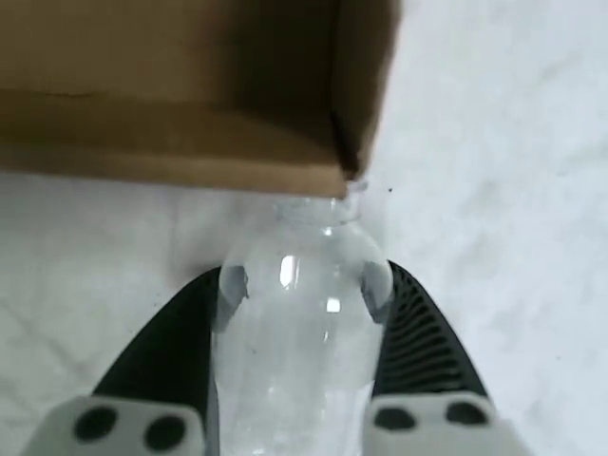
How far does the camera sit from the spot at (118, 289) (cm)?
It's 13.0 centimeters away.
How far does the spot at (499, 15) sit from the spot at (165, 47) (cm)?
~8.3 centimeters
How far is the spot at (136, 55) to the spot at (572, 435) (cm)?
Around 18.1 centimeters, point to point.
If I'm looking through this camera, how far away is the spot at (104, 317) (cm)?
About 13.3 centimeters from the camera.
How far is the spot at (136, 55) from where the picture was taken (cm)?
About 10.7 centimeters from the camera.
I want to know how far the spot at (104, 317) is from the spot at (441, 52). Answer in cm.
Somewhere around 12.3 centimeters.
